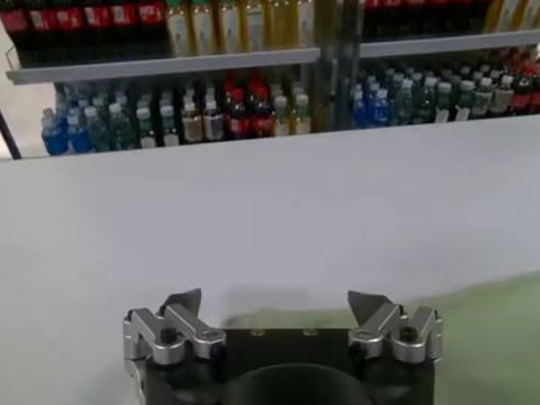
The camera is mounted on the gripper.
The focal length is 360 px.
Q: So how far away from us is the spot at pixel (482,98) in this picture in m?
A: 1.233 meters.
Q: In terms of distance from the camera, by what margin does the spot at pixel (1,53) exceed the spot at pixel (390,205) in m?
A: 1.005 meters.
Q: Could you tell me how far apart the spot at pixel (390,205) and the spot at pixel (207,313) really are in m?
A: 0.196 meters.
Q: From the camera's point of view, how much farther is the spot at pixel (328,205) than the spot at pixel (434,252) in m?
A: 0.050 meters.
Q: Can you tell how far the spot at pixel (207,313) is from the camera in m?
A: 0.247 meters.
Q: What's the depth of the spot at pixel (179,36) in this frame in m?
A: 0.999 meters.
